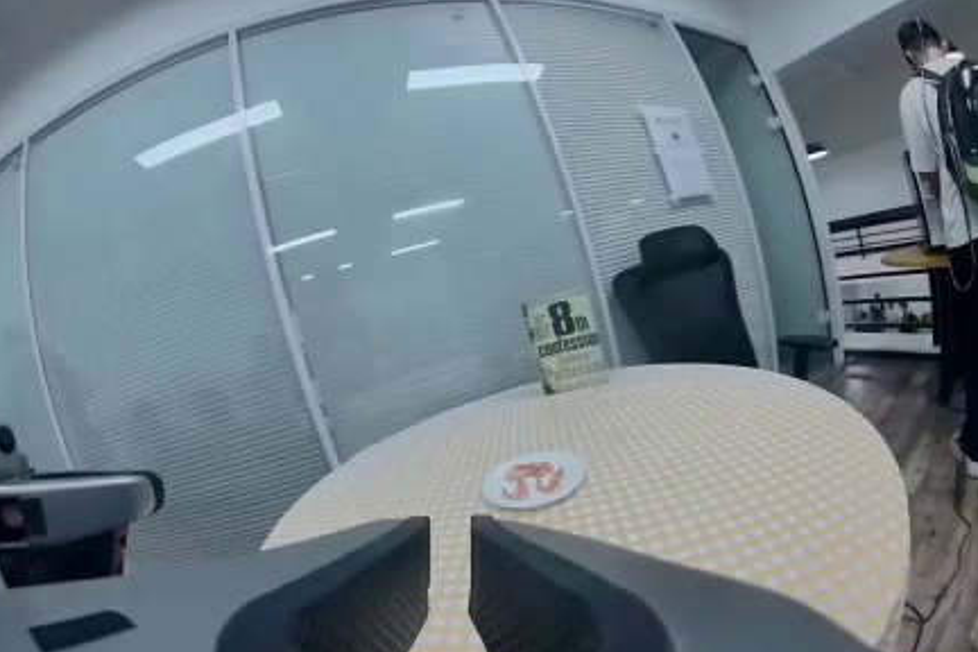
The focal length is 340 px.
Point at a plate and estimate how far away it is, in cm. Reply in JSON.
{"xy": [533, 481], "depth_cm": 47.8}
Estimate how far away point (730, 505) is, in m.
0.285
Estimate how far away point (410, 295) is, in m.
1.118
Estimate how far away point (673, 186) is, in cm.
127.1
